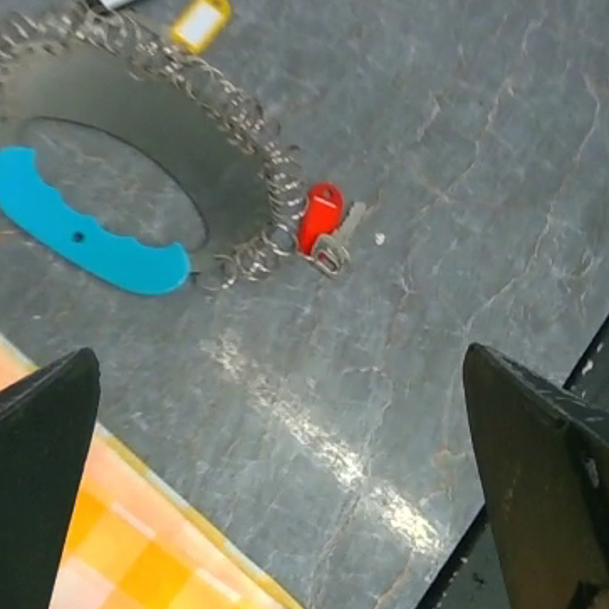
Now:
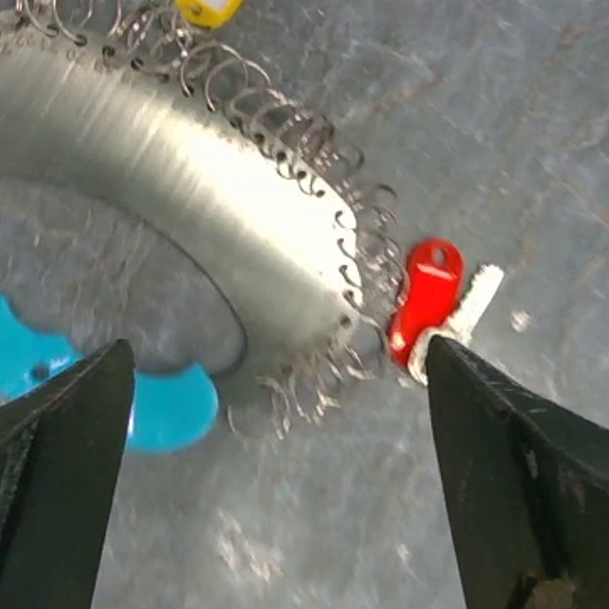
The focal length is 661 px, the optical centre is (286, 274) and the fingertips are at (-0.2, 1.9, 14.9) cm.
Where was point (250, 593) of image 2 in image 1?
[208, 399]
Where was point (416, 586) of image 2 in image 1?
[320, 405]
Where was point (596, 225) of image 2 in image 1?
[423, 187]
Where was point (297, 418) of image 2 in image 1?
[241, 275]
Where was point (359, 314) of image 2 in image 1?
[279, 221]
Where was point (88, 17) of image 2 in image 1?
[120, 41]
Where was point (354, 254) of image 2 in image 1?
[276, 186]
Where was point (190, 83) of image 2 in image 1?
[178, 80]
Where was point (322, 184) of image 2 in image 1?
[256, 144]
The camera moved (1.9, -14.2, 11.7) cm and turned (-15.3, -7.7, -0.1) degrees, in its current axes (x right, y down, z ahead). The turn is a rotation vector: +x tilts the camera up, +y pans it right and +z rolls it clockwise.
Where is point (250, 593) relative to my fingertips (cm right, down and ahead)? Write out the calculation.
Same point in image 1: (208, 399)
Lens distortion: small
Without the rotation = (208, 399) rotated by (15.3, 7.7, 0.1) degrees = (298, 220)
Parallax in y = 220 - 593 = -373 px
Pixels from centre = 220 - 274 = -54 px
Depth = (focal length · move down - pixels from centre · move ahead) / parallax = (661 · (-14.2) - (-54) · 11.7) / (-373) = (-9386.2 - (-631.8)) / (-373) = -8754.4 / (-373) = 23.5 cm
Right of the camera = (x - centre x) · depth / focal length = (250 - 286) · 23.5 / 661 = -1.3 cm
Down from the camera = (y - centre y) · depth / focal length = (593 - 274) · 23.5 / 661 = 11.3 cm
From the fingertips = (right, down, depth) - fingertips = (-1.3, 11.3, 23.5) - (-0.2, 1.9, 14.9) = (-1.1, 9.4, 8.6) cm
Would the fingertips close on that exact spot? no
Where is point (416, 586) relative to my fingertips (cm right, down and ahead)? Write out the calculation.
Same point in image 1: (320, 405)
Lens distortion: small
Without the rotation = (320, 405) rotated by (15.3, 7.7, 0.1) degrees = (409, 227)
Parallax in y = 227 - 586 = -359 px
Pixels from centre = 227 - 274 = -47 px
Depth = (focal length · move down - pixels from centre · move ahead) / parallax = (661 · (-14.2) - (-47) · 11.7) / (-359) = (-9386.2 - (-549.9)) / (-359) = -8836.3 / (-359) = 24.6 cm
Right of the camera = (x - centre x) · depth / focal length = (416 - 286) · 24.6 / 661 = 4.8 cm
Down from the camera = (y - centre y) · depth / focal length = (586 - 274) · 24.6 / 661 = 11.6 cm
From the fingertips = (right, down, depth) - fingertips = (4.8, 11.6, 24.6) - (-0.2, 1.9, 14.9) = (5.0, 9.7, 9.7) cm
Would the fingertips close on that exact spot? no
